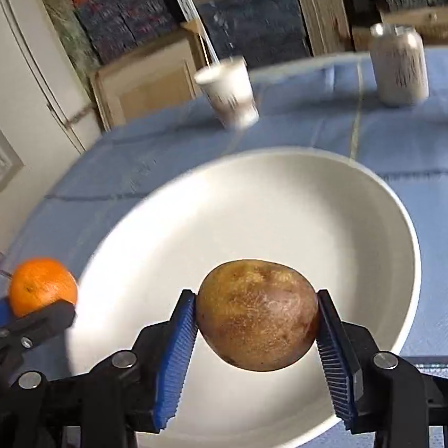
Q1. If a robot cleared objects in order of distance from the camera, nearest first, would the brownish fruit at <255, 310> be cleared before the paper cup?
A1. yes

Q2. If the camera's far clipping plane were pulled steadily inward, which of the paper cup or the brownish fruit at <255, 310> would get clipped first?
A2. the paper cup

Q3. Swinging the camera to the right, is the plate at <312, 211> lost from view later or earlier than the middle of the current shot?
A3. later

